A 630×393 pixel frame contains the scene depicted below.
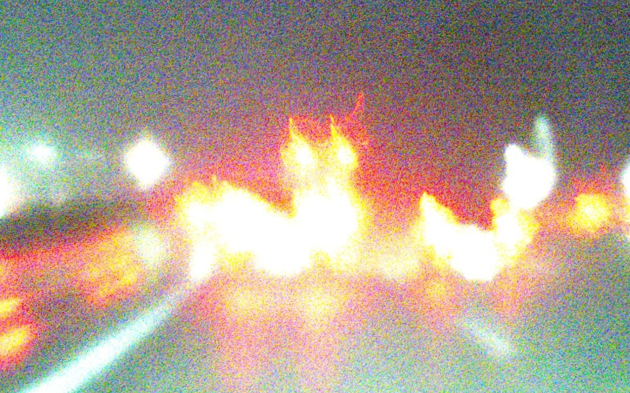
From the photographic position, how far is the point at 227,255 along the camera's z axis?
108ft

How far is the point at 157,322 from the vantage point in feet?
77.1

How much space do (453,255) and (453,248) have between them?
13 cm

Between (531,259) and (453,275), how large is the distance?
147cm

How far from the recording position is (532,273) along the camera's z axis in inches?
1466

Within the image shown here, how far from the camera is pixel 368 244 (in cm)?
3298

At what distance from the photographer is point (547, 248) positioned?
3706 cm

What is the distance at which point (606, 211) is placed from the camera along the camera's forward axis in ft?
258

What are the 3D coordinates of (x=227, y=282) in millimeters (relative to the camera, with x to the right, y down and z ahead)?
(-1412, 1378, 32799)

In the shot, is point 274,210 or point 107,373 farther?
point 274,210

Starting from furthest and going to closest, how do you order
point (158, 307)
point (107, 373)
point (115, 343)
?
point (158, 307) → point (115, 343) → point (107, 373)

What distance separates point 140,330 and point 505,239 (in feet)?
52.0

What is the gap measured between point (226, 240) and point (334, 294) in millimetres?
1950

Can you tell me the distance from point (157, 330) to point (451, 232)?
1488 centimetres

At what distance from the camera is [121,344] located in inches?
808

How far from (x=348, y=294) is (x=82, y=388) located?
16935 millimetres

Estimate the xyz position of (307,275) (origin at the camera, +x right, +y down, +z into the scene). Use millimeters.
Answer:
(-111, 1264, 32743)

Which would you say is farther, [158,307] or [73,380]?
[158,307]

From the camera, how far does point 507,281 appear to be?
1457 inches

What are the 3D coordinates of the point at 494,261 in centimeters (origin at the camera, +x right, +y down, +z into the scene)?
(327, 118, 3700)

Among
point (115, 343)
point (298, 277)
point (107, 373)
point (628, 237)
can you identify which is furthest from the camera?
point (628, 237)

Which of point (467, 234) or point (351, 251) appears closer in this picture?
point (351, 251)

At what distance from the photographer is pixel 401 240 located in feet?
108
